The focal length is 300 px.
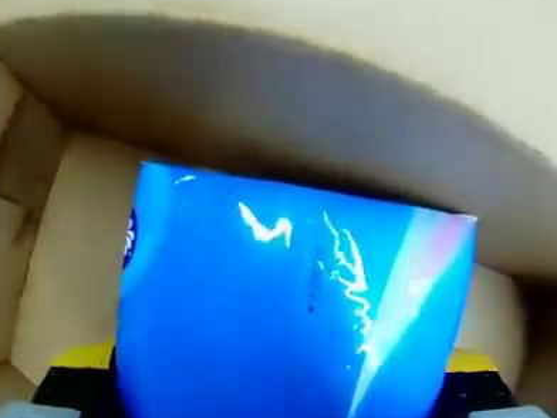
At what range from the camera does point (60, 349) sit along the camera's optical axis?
111 mm

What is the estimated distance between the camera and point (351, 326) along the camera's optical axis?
0.230 feet

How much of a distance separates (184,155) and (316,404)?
3.98 inches

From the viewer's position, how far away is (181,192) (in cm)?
7.5

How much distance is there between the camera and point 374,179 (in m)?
0.08

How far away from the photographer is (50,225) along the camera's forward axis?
120mm

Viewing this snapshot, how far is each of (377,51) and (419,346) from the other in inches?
2.83

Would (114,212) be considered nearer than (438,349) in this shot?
No

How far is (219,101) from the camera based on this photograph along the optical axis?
0.228 feet

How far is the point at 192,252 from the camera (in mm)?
73

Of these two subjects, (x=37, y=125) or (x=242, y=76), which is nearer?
(x=242, y=76)

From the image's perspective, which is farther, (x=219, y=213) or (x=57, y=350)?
(x=57, y=350)

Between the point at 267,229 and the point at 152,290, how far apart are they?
3.4cm

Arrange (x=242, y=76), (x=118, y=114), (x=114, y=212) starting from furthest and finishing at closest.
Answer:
(x=114, y=212)
(x=118, y=114)
(x=242, y=76)

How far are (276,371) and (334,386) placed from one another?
16mm

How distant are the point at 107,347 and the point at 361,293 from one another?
86 mm

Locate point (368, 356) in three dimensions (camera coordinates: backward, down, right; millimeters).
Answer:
(-68, 38, 24)

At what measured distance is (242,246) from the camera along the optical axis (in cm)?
7.4

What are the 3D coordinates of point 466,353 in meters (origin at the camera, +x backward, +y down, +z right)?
(-0.092, 0.057, 0.076)

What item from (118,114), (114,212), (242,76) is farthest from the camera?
(114,212)

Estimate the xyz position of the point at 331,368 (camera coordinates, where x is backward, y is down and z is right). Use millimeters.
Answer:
(-67, 40, 14)

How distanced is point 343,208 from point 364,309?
27mm

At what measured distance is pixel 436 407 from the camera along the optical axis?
0.07 metres
